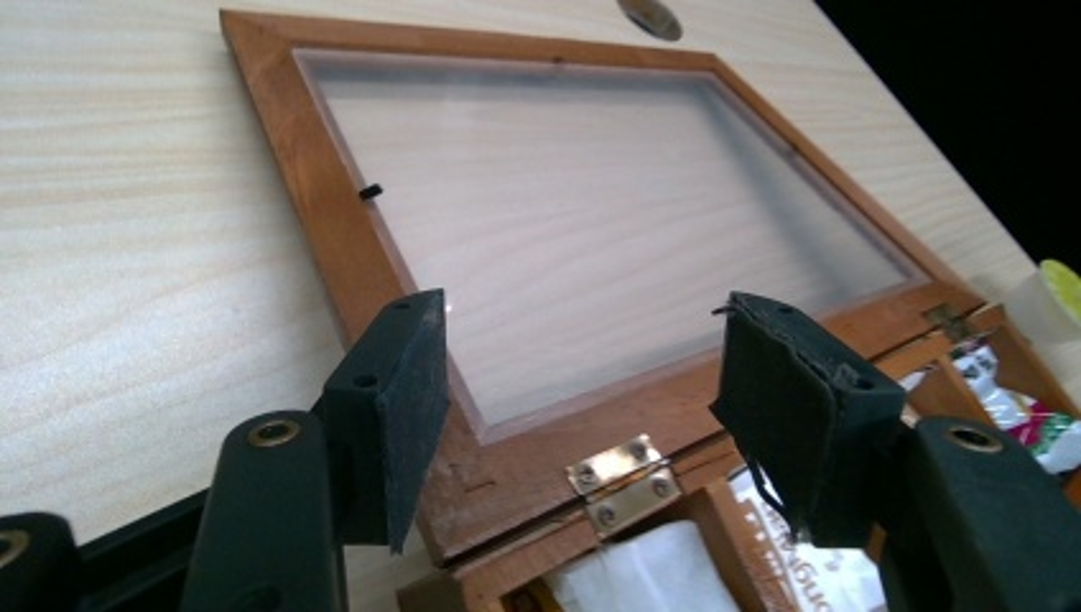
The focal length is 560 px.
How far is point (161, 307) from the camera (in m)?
0.146
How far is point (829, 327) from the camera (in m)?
0.186
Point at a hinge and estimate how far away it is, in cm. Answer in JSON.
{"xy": [625, 483], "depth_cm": 12.1}
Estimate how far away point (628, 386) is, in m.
0.141
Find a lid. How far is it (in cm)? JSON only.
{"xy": [595, 189], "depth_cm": 24.4}
